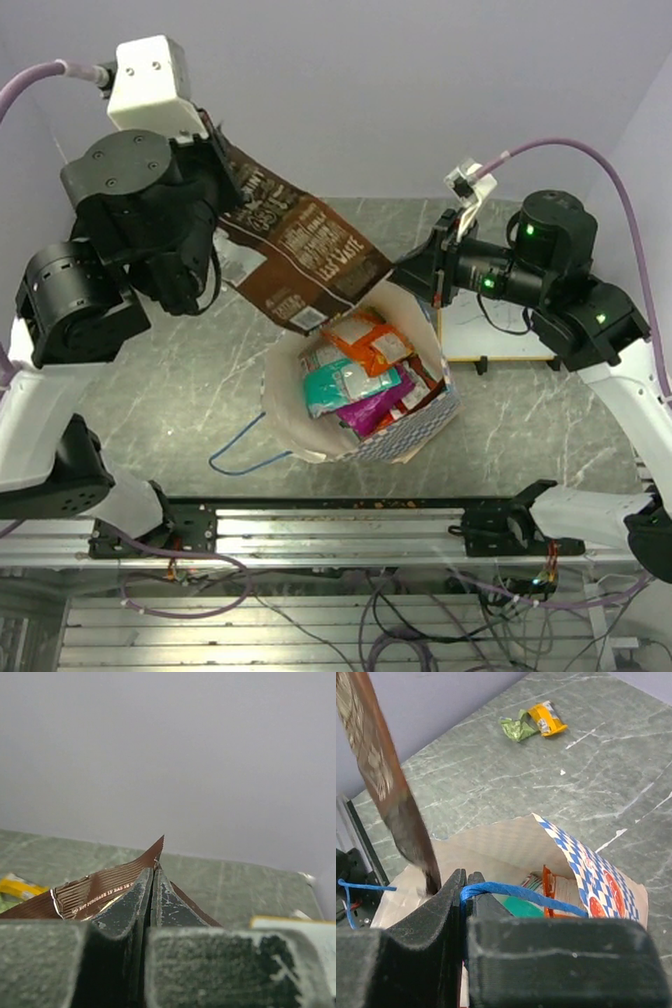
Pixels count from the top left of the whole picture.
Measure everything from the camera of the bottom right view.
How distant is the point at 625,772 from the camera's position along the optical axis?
2.031 feet

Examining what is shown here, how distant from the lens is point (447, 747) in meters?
0.771

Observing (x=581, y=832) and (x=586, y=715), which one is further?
(x=586, y=715)

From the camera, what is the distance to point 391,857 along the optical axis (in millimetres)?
656

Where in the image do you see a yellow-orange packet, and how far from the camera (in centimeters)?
(547, 718), 69.4 centimeters

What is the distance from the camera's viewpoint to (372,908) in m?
0.591

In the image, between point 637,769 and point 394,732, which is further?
point 394,732

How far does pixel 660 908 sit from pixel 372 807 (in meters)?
0.652

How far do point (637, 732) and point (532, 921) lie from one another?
71.2 cm

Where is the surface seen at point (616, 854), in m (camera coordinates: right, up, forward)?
(0.195, -0.025, 0.549)

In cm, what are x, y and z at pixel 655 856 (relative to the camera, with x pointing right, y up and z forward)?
(25.5, -2.8, 53.2)

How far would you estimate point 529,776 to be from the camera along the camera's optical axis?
66.9 centimetres

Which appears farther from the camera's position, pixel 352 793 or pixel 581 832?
pixel 352 793

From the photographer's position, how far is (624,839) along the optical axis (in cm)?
55.7

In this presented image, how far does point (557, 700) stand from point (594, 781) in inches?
10.43

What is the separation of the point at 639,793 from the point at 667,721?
19.0 cm

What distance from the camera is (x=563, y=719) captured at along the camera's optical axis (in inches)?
28.45

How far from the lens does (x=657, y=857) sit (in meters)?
0.531
